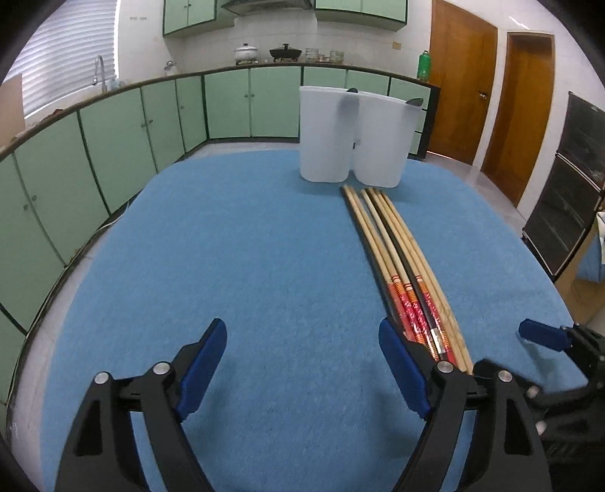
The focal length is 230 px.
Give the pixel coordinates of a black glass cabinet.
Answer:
(567, 197)

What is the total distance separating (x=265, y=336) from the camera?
0.466ft

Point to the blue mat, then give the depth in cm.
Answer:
[227,246], 20.0 cm

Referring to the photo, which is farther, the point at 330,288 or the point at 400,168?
the point at 400,168

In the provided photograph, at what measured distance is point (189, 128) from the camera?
1604mm

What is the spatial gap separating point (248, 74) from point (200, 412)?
220.9 centimetres

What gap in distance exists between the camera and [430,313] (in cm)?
15.1

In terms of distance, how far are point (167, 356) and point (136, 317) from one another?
46 millimetres

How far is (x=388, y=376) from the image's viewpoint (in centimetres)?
12.3

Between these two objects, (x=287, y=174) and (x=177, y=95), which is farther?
(x=177, y=95)

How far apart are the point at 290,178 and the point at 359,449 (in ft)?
0.975

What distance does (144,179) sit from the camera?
122.8 cm

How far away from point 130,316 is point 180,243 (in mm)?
87

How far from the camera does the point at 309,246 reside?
0.204 metres

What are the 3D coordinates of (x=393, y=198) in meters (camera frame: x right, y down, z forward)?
(0.117, -0.075, 0.276)

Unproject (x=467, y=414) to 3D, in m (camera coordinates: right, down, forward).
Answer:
(0.109, 0.104, 0.097)

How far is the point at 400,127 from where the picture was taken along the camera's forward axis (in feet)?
0.748

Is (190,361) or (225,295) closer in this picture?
(190,361)

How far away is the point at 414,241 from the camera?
0.210m
